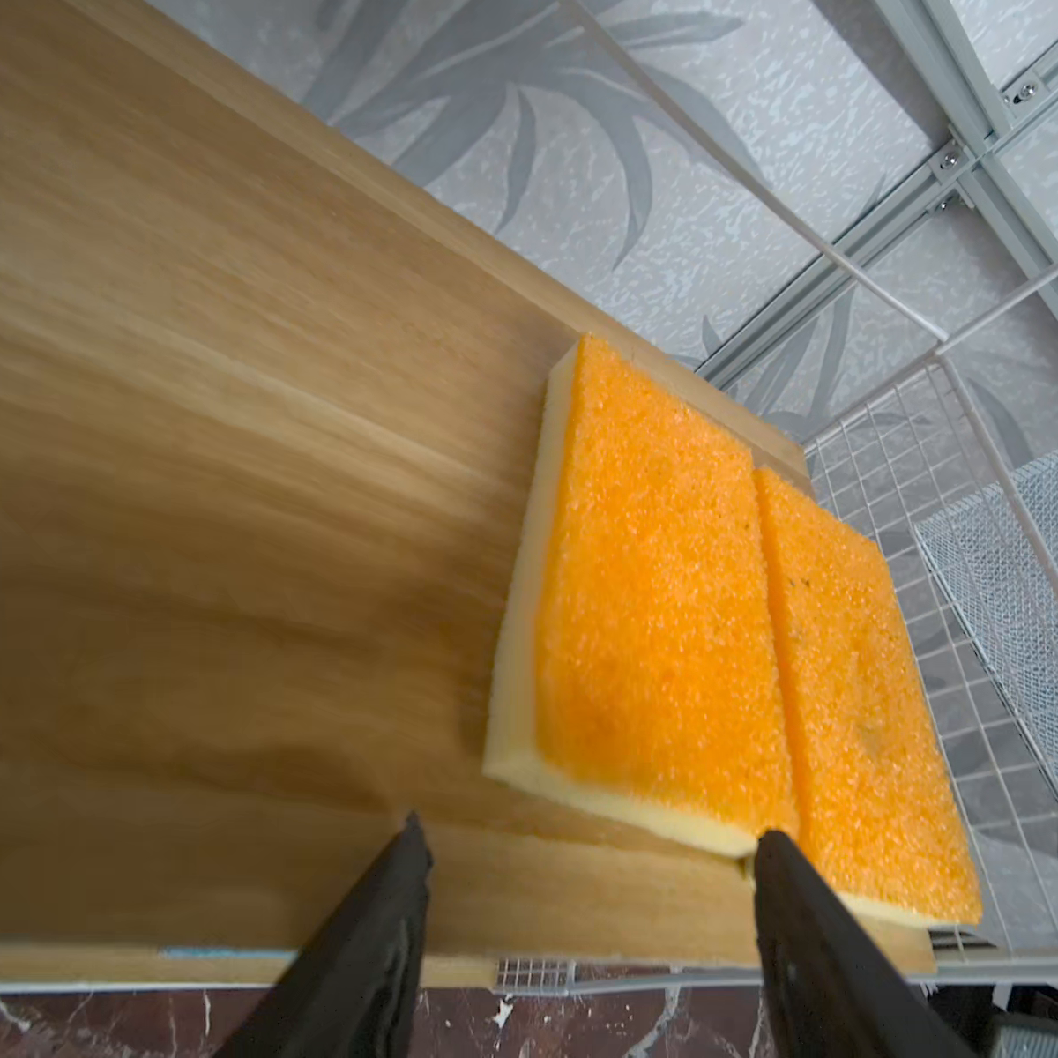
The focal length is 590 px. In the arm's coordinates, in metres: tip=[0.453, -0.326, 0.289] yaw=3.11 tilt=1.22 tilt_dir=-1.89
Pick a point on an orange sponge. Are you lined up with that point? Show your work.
Orange sponge: at (885, 846)
Where the gripper would land if lowered vertically: (508, 889)
Offset right in the image ≈ 0.093 m
Offset up in the image ≈ 0.013 m
Image right, in the arm's axes = (cos(yaw), sin(yaw)) = (cos(3.11), sin(3.11)) = (-1.000, 0.032)
Image up, in the arm's axes = (-sin(yaw), cos(yaw)) = (-0.032, -1.000)
Move = offset right · image right + offset up · image up = 0.093 · (-1.000, 0.032) + 0.013 · (-0.032, -1.000) = (-0.093, -0.010) m
Goal = tip + move = (0.453, -0.326) + (-0.093, -0.010) = (0.360, -0.336) m
Length of the move = √((-0.093)² + (-0.010)²) = 0.094 m
Lined up (within 0.02 m)? 0.094 ≥ 0.02, so no
